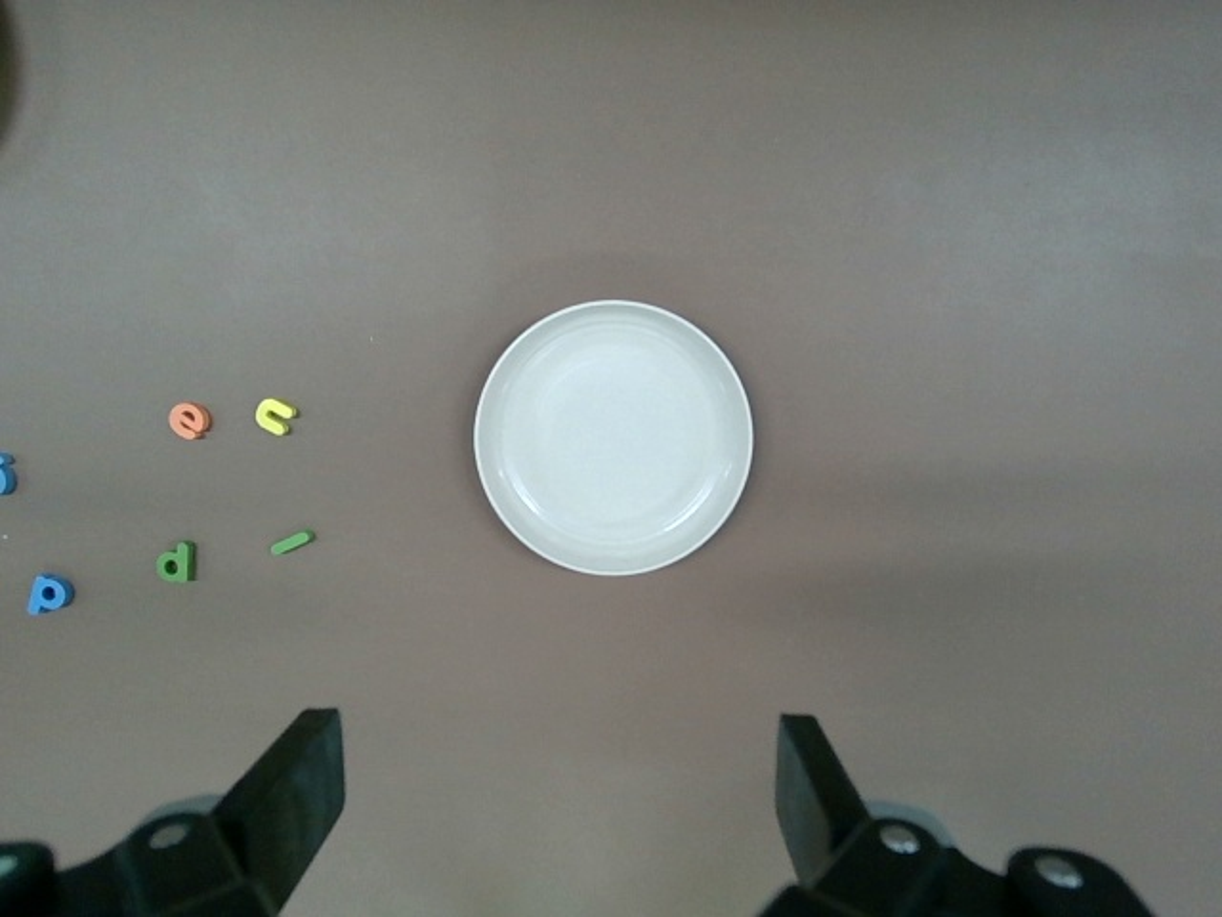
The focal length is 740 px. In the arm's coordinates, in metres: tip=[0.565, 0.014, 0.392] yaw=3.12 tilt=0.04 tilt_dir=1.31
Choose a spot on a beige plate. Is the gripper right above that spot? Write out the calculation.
Beige plate: at (611, 438)
Where the gripper would land: (601, 458)
Gap right in the picture ≈ 0.008 m
Gap up in the picture ≈ 0.015 m
Picture right, in the arm's axes = (cos(yaw), sin(yaw)) = (cos(3.12), sin(3.12)) = (-1.000, 0.022)
Picture up, in the arm's axes = (-sin(yaw), cos(yaw)) = (-0.022, -1.000)
Move = gap right * picture right + gap up * picture up = 0.008 * (-1.000, 0.022) + 0.015 * (-0.022, -1.000) = (-0.008, -0.015) m
Goal = tip + move = (0.565, 0.014) + (-0.008, -0.015) = (0.557, -0.001) m
Distance to move = sqrt((-0.008)^2 + (-0.015)^2) = 0.017 m
Lined up (within 0.02 m)? 0.017 < 0.02, so yes
